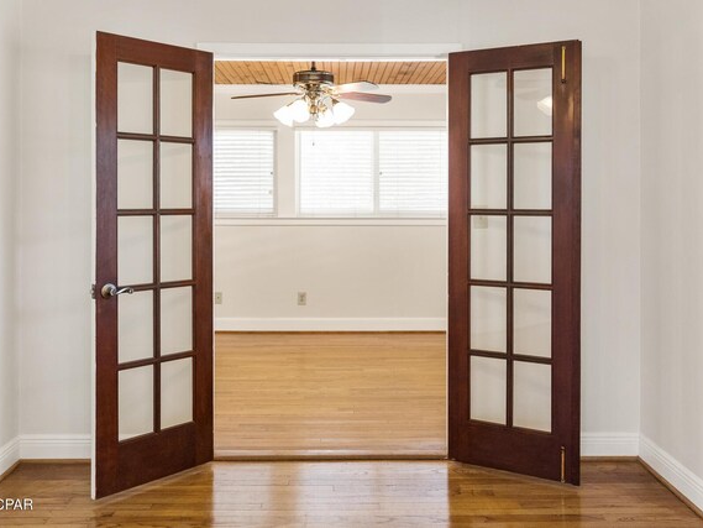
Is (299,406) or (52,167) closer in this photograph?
(52,167)

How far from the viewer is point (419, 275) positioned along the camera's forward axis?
7.28 m

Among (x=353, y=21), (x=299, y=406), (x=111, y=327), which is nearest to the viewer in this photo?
(x=111, y=327)

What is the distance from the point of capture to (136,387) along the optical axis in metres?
3.13

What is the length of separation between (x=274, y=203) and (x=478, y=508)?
498 centimetres

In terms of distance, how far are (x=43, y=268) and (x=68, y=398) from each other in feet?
2.34

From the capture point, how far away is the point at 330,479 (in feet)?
10.5

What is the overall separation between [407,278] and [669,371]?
4.25 metres

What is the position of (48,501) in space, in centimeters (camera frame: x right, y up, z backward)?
(-141, -110, -292)

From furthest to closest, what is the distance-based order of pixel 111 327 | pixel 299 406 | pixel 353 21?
pixel 299 406, pixel 353 21, pixel 111 327

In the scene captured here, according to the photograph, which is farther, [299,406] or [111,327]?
[299,406]

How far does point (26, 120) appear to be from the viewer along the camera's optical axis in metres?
3.34

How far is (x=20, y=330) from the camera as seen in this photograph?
3.35 metres

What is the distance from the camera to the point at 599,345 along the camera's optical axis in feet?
11.4

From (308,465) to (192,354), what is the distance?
86 centimetres

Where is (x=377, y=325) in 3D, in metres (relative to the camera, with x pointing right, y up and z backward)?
(0.30, -0.71, -7.27)

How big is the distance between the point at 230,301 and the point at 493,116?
4607 millimetres

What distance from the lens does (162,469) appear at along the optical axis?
320cm

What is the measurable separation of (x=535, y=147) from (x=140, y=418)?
2.42m

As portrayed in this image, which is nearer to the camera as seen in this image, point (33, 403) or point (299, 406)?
point (33, 403)

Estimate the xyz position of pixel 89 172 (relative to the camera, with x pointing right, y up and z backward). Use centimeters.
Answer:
(-141, 49, -338)

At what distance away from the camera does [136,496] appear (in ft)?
9.79

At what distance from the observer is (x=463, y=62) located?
3.32m
